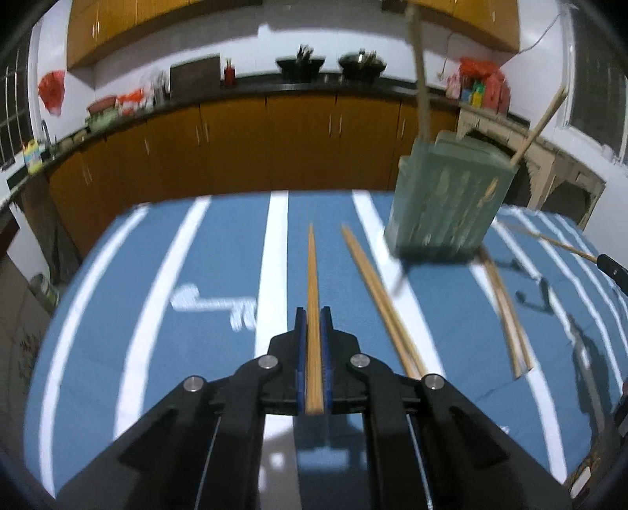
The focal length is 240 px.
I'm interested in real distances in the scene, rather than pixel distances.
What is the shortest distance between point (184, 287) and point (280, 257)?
0.382 feet

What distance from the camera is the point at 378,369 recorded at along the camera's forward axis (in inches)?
2.95

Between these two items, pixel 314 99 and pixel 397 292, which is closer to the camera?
pixel 397 292

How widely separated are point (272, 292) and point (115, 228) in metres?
0.33

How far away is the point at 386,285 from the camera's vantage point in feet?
0.82

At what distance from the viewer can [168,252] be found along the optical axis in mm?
279

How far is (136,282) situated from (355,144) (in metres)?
1.34

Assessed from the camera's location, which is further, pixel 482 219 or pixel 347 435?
pixel 482 219

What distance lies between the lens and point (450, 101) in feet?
3.64

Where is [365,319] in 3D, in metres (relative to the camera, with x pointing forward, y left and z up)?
(0.217, -0.049, -0.060)

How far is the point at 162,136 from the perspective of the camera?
1.12 metres

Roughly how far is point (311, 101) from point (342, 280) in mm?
1216

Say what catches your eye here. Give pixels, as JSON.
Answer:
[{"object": "chopstick", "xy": [313, 283]}]

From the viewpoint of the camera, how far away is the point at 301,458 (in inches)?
4.90

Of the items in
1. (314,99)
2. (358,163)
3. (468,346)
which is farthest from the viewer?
(358,163)

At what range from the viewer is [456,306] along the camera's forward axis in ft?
0.74

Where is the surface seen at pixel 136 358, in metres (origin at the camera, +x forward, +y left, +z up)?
(0.168, 0.168, -0.098)

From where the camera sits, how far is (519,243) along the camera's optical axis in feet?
1.03
